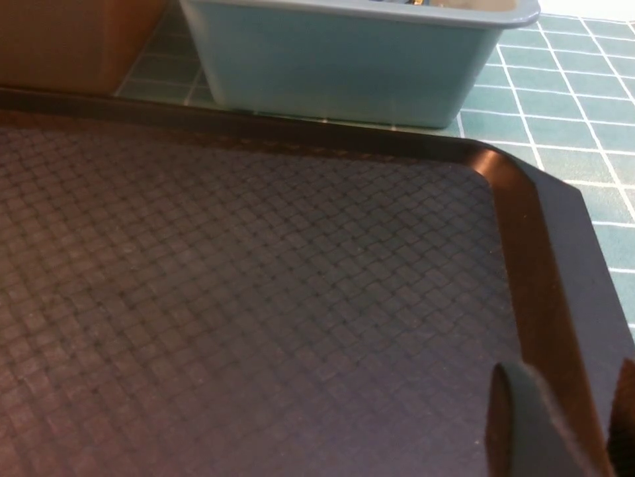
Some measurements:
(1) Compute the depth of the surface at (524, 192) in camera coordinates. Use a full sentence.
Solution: Relative to the camera, the surface at (524, 192) sits at a depth of 13.2 inches.
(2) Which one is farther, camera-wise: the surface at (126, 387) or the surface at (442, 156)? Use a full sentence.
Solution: Checking the surface at (126, 387) against the surface at (442, 156), the farther from the camera turns out to be the surface at (442, 156).
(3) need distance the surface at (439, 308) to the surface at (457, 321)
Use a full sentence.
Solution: Going straight from the surface at (439, 308) to the surface at (457, 321) covers 0.4 inches.
